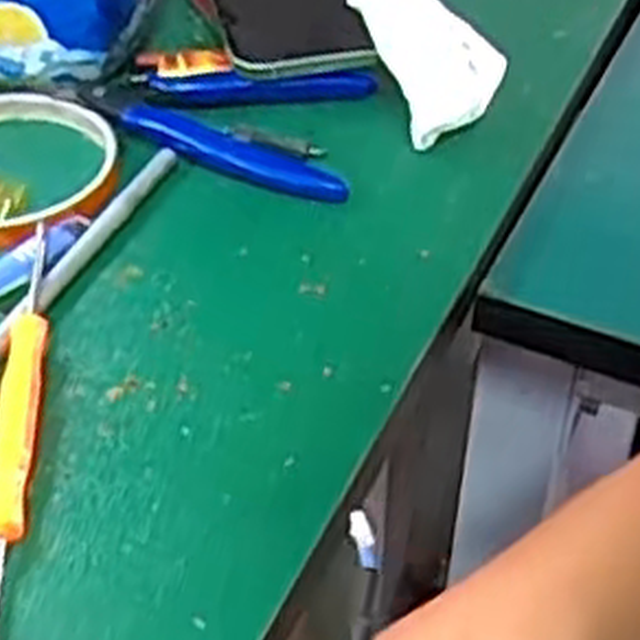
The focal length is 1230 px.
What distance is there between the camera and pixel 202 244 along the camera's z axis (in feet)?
1.415

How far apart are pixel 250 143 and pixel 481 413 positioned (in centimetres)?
15.0

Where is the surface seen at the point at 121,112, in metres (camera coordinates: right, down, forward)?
(-0.077, -0.080, 0.471)

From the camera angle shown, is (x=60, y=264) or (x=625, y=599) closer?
(x=625, y=599)

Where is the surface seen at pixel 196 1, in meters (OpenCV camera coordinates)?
(-0.056, -0.143, 0.543)

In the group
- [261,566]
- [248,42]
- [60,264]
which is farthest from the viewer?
[248,42]

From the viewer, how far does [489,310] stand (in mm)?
437

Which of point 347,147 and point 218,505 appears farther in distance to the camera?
point 347,147

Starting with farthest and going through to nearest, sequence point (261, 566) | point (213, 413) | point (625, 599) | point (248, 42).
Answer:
point (248, 42)
point (213, 413)
point (261, 566)
point (625, 599)

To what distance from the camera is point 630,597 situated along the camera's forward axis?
1.016 feet

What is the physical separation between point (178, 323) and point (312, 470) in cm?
7.3

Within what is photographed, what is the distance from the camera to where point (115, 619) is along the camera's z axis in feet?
1.081

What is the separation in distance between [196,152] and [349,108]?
2.70 inches

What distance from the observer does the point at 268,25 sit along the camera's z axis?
23.00 inches

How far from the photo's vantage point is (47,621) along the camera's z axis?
1.083 ft

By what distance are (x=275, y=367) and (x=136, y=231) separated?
0.274 feet

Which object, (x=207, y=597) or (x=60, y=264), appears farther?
(x=60, y=264)

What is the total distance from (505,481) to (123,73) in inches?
9.34

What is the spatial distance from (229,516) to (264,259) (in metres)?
0.106

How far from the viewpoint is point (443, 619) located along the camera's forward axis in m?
0.318

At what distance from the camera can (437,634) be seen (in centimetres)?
31.5

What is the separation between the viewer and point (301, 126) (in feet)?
1.579

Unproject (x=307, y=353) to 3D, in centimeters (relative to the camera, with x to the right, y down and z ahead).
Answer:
(-0.4, 1.1, 39.3)
